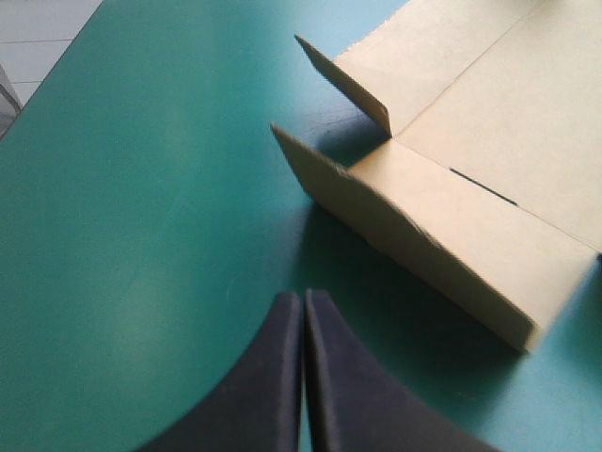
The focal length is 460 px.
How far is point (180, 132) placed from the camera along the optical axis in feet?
1.494

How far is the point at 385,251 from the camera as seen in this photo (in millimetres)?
333

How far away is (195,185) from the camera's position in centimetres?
39.8

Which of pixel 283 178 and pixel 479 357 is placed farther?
pixel 283 178

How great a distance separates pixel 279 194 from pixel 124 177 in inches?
5.52

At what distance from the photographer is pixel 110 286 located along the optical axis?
0.328 meters

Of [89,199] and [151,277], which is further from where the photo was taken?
[89,199]

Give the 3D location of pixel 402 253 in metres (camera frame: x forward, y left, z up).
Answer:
(0.311, -0.070, -0.034)

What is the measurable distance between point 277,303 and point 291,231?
249mm

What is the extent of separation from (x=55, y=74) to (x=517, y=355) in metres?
0.545

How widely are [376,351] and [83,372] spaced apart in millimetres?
178

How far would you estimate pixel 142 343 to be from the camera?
0.296 m

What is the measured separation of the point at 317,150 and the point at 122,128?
0.196 meters

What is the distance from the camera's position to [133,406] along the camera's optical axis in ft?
0.880

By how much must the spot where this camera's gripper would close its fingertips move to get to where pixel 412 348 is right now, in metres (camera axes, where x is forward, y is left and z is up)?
(0.164, -0.068, -0.057)

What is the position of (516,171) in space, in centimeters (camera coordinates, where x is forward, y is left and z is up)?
(37.8, -17.7, 2.5)

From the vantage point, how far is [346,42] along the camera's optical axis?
57.2 centimetres

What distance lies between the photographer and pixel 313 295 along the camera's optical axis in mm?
112

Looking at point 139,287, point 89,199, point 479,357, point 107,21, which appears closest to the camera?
point 479,357

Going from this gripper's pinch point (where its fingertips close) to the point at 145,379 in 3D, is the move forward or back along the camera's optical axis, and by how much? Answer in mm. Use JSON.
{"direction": "forward", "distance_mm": 159}

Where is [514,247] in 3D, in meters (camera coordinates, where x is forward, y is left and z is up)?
(0.330, -0.153, -0.031)

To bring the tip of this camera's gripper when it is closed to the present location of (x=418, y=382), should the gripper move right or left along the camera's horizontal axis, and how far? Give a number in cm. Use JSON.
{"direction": "right", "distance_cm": 6.8}

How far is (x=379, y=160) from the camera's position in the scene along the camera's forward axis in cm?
39.7

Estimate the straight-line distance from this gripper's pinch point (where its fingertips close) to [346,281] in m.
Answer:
0.205

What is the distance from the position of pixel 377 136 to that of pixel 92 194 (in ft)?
0.846

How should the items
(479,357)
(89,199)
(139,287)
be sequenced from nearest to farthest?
(479,357) < (139,287) < (89,199)

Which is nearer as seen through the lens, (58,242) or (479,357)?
(479,357)
